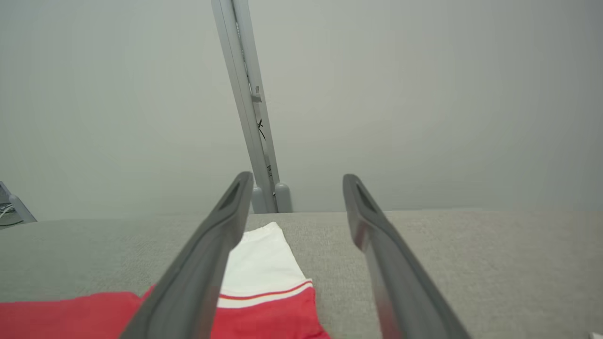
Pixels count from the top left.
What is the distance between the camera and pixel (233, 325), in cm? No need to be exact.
19 cm
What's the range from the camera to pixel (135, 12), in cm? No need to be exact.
47 cm
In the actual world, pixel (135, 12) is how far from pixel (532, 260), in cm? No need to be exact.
76 cm
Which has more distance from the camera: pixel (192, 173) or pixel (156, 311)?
pixel (192, 173)
